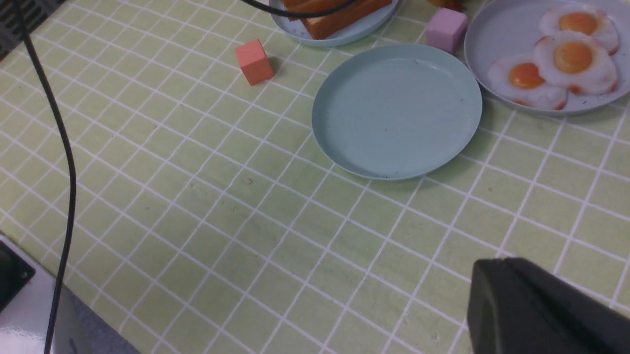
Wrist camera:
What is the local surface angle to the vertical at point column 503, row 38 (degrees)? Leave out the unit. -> 88
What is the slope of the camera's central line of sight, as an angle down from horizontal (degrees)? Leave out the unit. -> 57
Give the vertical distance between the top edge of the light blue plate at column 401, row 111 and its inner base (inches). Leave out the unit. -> 0.5
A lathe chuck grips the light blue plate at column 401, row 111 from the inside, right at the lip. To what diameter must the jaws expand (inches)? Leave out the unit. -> 6.6
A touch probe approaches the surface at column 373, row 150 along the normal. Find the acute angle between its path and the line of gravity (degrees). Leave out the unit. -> 0
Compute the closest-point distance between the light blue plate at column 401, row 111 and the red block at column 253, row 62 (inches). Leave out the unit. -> 3.0
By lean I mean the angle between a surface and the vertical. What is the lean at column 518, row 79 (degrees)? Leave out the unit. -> 82
